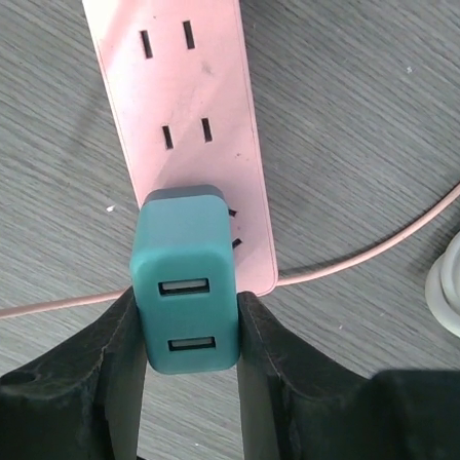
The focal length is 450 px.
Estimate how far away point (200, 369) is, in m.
0.130
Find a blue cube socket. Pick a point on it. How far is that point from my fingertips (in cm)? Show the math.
Where the fingertips would meet: at (191, 298), depth ≈ 14.9 cm
Blue cube socket: at (181, 266), depth ≈ 11.5 cm
Forward = object depth - fingertip depth = 11.5 - 14.9 = -3.4 cm
Right of the fingertips ≈ -0.2 cm
Down from the fingertips ≈ -1.2 cm
Distance = sqrt(forward^2 + right^2 + down^2) = sqrt((-3.4)^2 + (-0.2)^2 + (-1.2)^2) = 3.6 cm
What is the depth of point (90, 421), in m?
0.072
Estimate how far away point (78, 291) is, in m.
0.205
